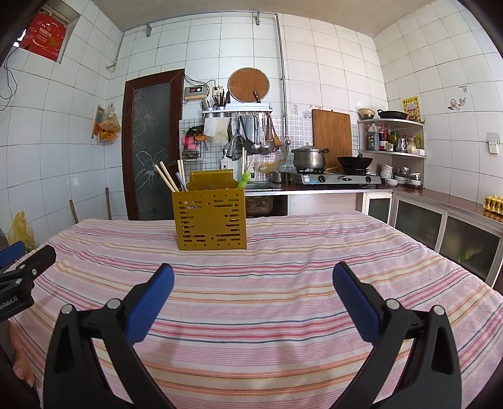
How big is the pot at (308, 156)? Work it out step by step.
Physical span ≈ 23.6 cm
Edge pixels: (293, 156), (325, 157)
Span in the image = √((325 - 293)² + (157 - 156)²) = 32 px
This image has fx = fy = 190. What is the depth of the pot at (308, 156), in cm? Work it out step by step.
Depth = focal length · physical span / span in the image = 190 · 23.6 / 32 = 140.1 cm
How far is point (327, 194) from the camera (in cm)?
124.6
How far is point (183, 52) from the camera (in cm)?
137.7
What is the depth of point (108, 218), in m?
1.614
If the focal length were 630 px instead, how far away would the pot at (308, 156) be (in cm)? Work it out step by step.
Depth = focal length · physical span / span in the image = 630 · 23.6 / 32 = 464.6 cm
